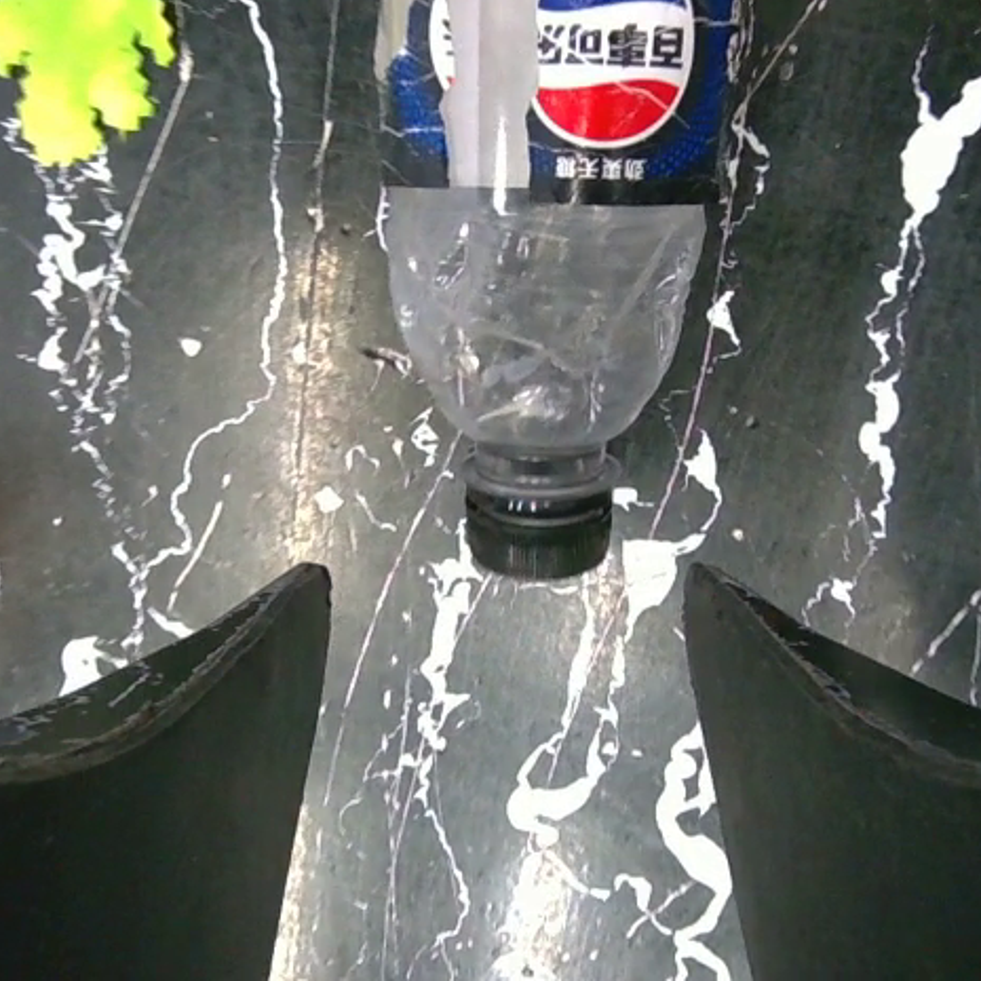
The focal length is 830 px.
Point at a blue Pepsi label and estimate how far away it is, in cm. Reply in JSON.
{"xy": [629, 104], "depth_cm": 11.4}
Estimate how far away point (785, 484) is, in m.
0.189
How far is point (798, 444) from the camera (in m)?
0.186
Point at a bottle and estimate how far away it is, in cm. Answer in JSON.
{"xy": [555, 95], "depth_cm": 11.5}
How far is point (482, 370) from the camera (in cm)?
14.1
